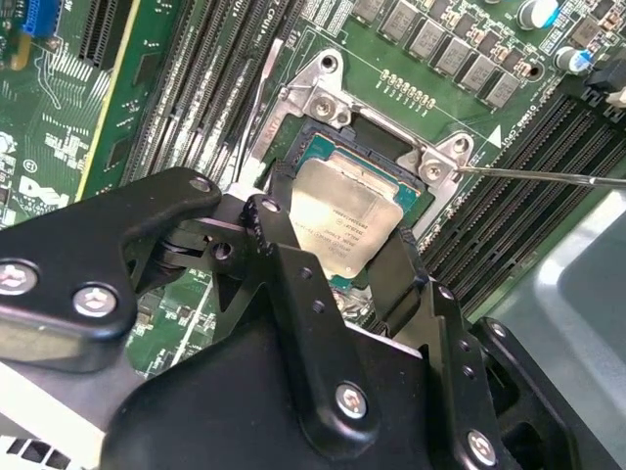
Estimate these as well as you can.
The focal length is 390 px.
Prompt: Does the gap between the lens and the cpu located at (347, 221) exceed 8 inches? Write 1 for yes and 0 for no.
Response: 0

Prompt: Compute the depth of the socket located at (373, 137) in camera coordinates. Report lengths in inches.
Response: 5.5 inches

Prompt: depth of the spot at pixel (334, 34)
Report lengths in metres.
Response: 0.127 metres

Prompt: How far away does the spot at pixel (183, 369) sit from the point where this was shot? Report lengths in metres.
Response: 0.064 metres

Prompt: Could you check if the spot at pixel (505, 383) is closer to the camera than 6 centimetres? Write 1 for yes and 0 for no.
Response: 0

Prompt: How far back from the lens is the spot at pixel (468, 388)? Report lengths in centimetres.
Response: 8.2 centimetres

